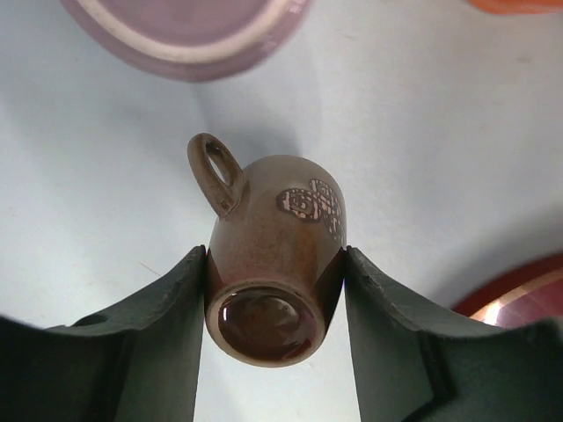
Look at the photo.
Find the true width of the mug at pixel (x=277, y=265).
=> 0.055 meters
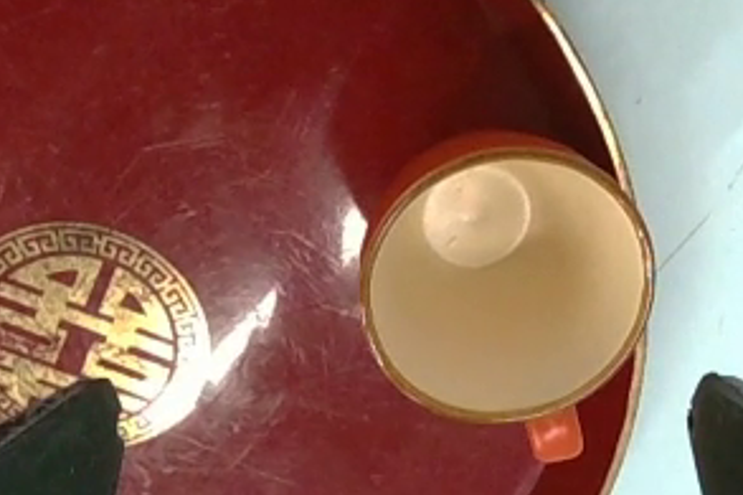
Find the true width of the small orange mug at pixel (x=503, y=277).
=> 0.063 meters
